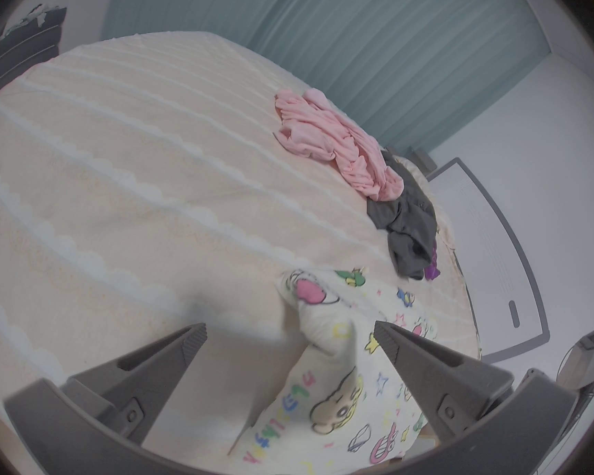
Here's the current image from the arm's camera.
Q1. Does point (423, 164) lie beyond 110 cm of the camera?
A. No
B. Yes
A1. B

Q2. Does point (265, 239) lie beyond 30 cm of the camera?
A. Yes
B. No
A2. B

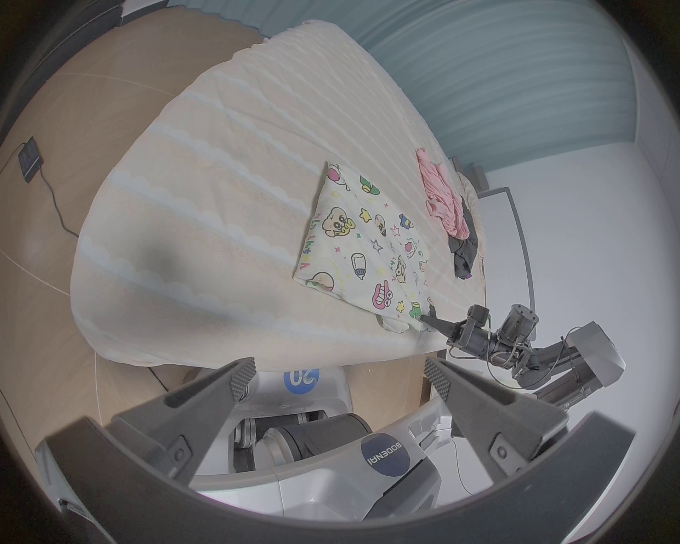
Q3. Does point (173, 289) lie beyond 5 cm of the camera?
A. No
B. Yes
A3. B

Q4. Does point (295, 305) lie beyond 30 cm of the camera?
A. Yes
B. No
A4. B

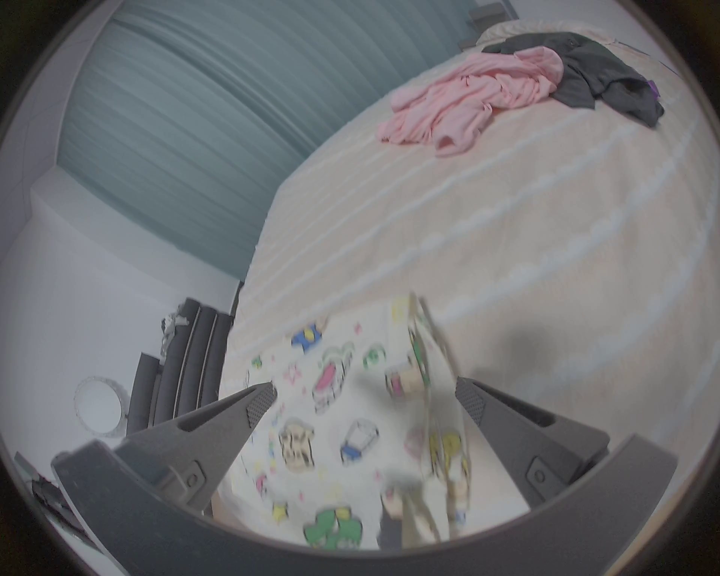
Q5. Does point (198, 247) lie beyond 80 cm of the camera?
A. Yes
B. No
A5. A

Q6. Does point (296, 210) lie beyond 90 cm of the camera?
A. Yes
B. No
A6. B

